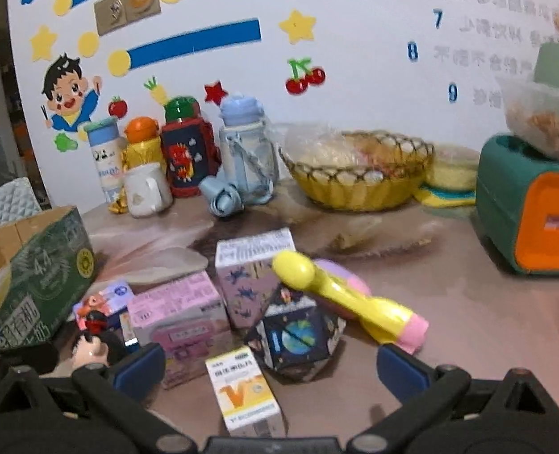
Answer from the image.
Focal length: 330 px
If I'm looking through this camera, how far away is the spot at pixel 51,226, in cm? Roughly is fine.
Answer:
~33 centimetres
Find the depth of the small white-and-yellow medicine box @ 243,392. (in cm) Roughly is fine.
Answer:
~19 centimetres
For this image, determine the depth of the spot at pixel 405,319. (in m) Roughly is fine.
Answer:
~0.24 metres
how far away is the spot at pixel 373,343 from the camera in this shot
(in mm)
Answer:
~263 millimetres
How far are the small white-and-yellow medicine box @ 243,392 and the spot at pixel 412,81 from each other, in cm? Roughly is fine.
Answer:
~62 centimetres
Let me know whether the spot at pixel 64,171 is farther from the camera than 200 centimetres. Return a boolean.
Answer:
False
